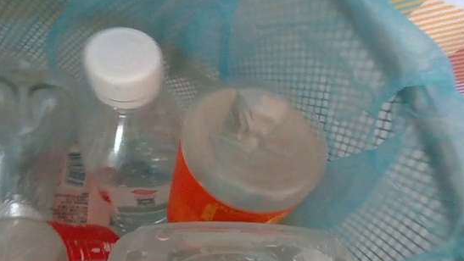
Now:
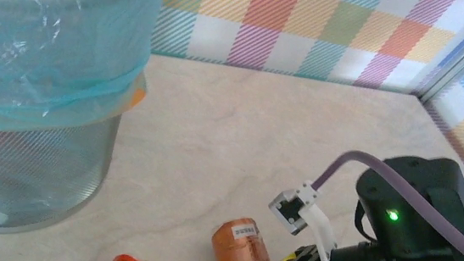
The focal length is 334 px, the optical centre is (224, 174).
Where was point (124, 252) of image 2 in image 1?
out of view
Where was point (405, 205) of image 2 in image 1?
moved
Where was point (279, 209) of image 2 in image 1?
out of view
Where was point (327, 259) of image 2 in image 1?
out of view
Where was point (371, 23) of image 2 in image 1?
out of view
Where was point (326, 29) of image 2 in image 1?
out of view
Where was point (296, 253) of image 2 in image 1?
out of view
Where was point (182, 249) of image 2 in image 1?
out of view
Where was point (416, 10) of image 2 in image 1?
out of view
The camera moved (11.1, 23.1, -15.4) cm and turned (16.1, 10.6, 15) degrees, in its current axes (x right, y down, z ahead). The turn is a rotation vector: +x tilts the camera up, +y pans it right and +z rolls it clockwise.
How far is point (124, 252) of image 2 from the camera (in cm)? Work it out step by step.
Same point in image 1: out of view, so can't triangulate
Depth ≈ 38.5 cm
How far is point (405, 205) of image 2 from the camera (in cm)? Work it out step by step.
Same point in image 1: it moved, so can't triangulate
Depth ≈ 23.5 cm
